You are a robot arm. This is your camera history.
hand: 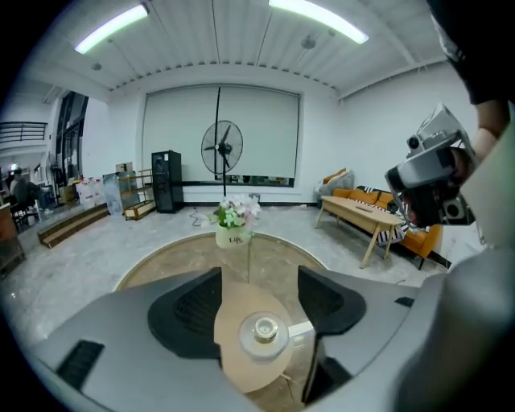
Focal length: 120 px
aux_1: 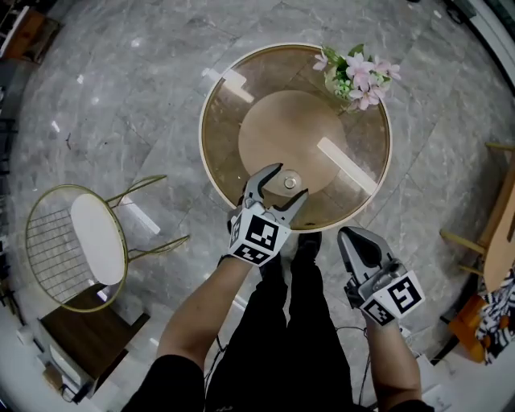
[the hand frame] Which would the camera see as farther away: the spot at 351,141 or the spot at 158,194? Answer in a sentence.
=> That's the spot at 351,141.
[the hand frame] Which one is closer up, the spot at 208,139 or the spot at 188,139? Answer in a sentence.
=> That's the spot at 208,139.
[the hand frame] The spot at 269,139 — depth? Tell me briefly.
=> Depth: 8.0 feet.
